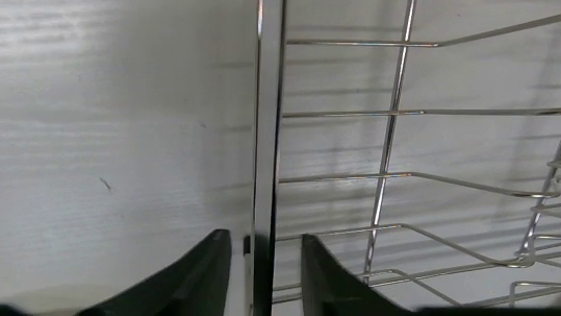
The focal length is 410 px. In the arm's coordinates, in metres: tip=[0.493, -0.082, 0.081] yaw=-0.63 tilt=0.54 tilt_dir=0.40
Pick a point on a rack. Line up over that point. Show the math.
Rack: at (539, 248)
Spot straight below the gripper: (230, 178)
Offset right in the image ~ 0.228 m
Offset up in the image ~ -0.084 m
Image right, in the arm's axes = (cos(yaw), sin(yaw)) = (cos(-0.63), sin(-0.63)) = (0.808, -0.589)
Image up, in the arm's axes = (-sin(yaw), cos(yaw)) = (0.589, 0.808)
Move = offset right * image right + offset up * image up = 0.228 * (0.808, -0.589) + (-0.084) * (0.589, 0.808) = (0.135, -0.202) m
Target = tip + move = (0.493, -0.082) + (0.135, -0.202) = (0.628, -0.284) m
Distance to move = sqrt(0.135**2 + (-0.202)**2) = 0.243 m
Lined up before the move (within 0.02 m)? 0.243 >= 0.02, so no
